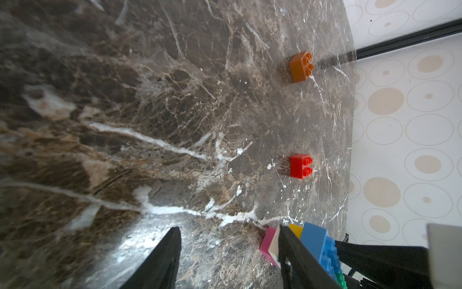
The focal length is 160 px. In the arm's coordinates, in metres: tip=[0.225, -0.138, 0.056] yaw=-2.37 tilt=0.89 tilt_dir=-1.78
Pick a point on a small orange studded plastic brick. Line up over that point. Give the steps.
Small orange studded plastic brick: pixel (300, 66)
Going straight down, the gripper lands at: (185, 211)
Gap right in the picture ≈ 0.180 m
Gap up in the picture ≈ 0.155 m
Picture right, in the arm's axes = (cos(yaw), sin(yaw)) = (cos(-2.37), sin(-2.37)) = (-0.717, -0.697)
Picture up, in the arm's axes = (-sin(yaw), cos(yaw)) = (0.697, -0.717)
Move = gap right · picture right + gap up · picture up = 0.180 · (-0.717, -0.697) + 0.155 · (0.697, -0.717) = (-0.021, -0.237) m
Target = tip + move = (0.225, -0.138) + (-0.021, -0.237) = (0.204, -0.375) m
Distance to move = √((-0.021)² + (-0.237)²) = 0.238 m
Lined up before the move (within 0.02 m)? 0.238 ≥ 0.02, so no
